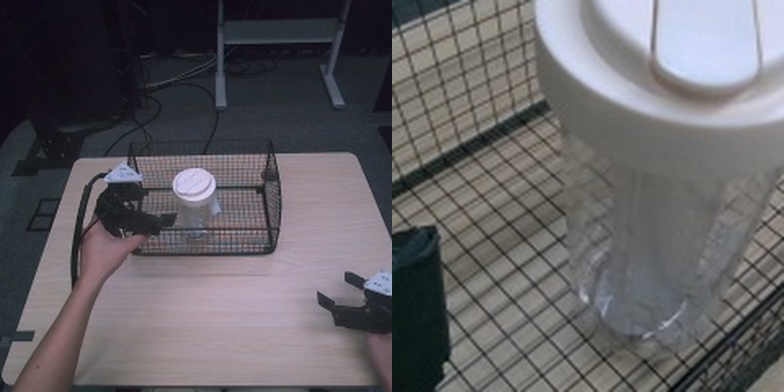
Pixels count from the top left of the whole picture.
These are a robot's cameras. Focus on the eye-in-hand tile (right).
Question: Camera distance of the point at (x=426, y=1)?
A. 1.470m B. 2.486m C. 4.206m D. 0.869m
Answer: A

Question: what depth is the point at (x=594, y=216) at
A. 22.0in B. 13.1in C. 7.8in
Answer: C

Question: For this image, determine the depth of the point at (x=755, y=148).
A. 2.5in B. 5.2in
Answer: B

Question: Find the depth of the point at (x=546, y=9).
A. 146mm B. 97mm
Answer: A

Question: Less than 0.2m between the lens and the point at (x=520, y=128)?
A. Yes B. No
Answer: B

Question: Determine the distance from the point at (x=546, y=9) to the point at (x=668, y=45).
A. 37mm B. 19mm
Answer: A

